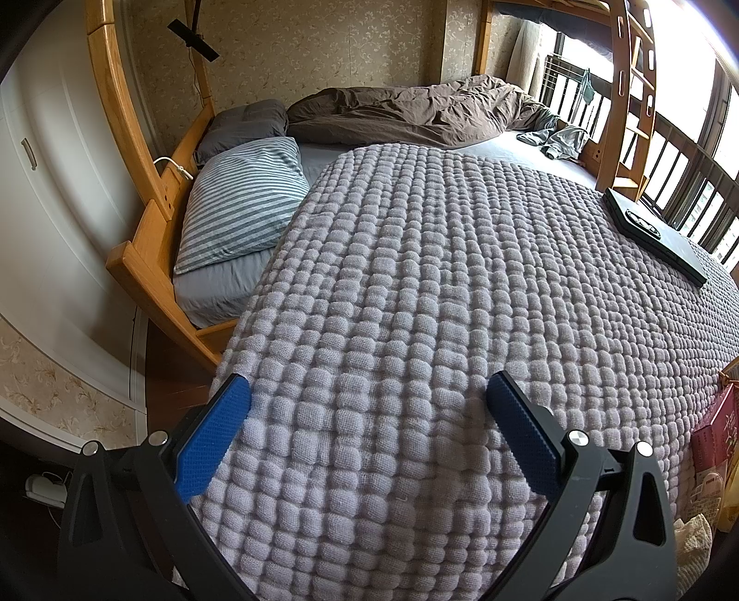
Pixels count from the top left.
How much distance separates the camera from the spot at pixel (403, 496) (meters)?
Approximately 0.083 meters.
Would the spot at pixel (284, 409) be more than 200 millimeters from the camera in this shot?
No
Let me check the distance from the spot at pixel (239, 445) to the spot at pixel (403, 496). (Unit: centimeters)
Best guess: 6.5 centimeters.
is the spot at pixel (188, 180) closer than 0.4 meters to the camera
No
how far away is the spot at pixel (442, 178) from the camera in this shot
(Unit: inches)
That's 7.7 inches.
